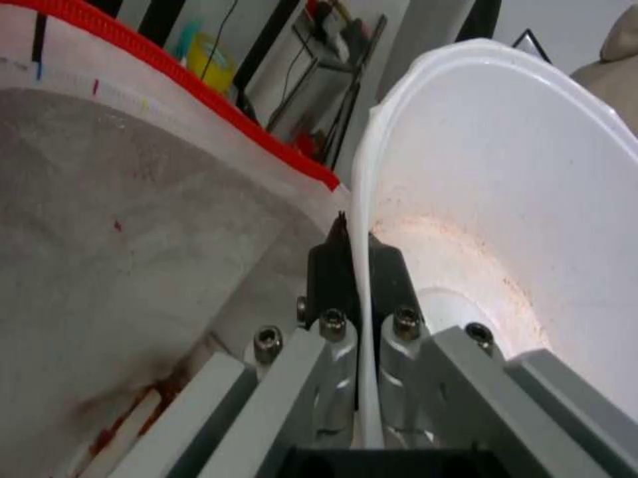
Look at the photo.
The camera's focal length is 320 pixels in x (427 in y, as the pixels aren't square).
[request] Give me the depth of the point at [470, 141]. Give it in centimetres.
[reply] 17.3 centimetres
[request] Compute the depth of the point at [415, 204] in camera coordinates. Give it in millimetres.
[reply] 195 millimetres
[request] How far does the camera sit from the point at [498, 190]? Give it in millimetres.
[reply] 187 millimetres
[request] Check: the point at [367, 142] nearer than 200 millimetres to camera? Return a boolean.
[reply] true
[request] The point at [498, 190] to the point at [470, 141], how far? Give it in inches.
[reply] 1.3 inches
